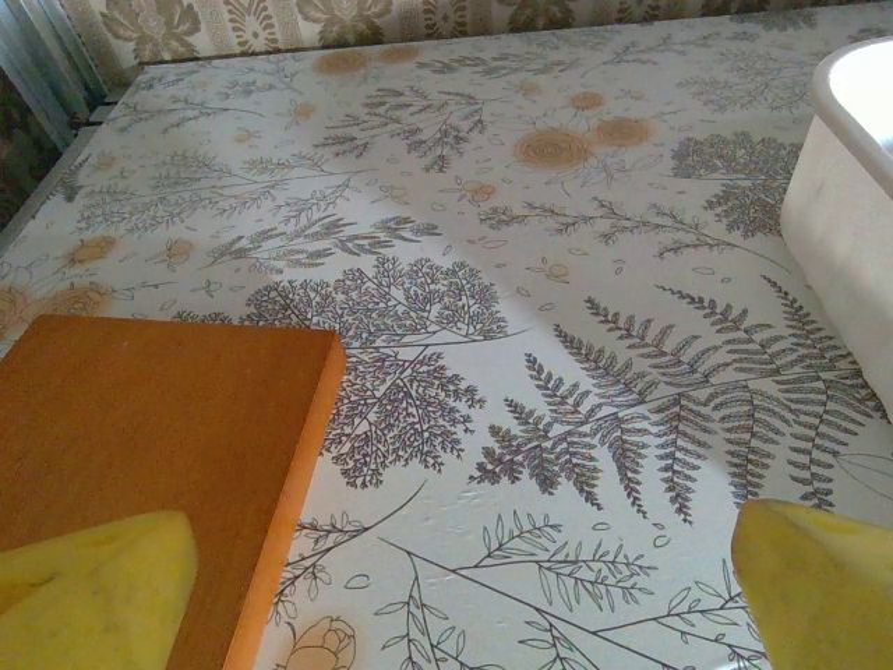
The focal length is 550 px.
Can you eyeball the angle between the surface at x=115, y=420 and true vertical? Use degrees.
89 deg
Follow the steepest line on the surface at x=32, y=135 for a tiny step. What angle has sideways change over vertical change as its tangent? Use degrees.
3 deg
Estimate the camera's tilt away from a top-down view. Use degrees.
40 deg
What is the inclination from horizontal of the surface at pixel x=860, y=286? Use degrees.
82 deg
